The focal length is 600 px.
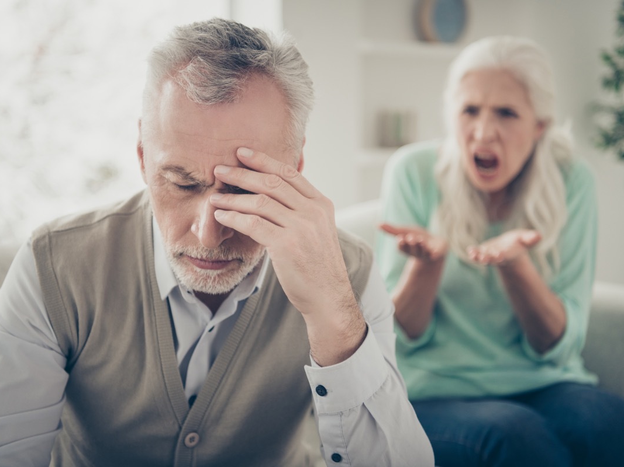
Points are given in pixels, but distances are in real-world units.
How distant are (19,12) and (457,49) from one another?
2.19m

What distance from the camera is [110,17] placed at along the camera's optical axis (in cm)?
276

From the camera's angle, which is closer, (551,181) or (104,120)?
(551,181)

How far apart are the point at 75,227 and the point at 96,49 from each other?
1.95m

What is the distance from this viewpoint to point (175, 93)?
94 cm

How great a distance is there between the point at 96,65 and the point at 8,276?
198 centimetres

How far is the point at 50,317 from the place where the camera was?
1.00 meters

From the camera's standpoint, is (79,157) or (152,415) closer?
(152,415)

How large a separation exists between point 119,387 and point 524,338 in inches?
41.0

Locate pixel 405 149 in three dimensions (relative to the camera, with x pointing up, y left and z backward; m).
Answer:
(0.27, -0.30, -1.92)

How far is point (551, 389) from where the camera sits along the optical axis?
5.03 ft

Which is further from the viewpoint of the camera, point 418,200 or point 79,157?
point 79,157

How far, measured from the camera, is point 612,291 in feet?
6.21

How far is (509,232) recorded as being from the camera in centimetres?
159

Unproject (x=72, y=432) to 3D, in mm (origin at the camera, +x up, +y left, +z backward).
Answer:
(-370, 444, -1123)

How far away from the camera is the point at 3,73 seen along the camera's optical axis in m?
2.58

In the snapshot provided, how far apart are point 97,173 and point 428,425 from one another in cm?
208

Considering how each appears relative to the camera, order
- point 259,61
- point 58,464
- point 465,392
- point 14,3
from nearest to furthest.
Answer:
point 259,61 → point 58,464 → point 465,392 → point 14,3

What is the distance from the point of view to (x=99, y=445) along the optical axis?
1.09 m

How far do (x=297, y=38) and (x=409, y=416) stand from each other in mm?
1994

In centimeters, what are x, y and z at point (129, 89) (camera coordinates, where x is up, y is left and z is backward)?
(68, 86, -285)

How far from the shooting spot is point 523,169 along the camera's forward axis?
1.74 meters

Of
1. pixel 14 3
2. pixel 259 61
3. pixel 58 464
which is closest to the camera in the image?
pixel 259 61
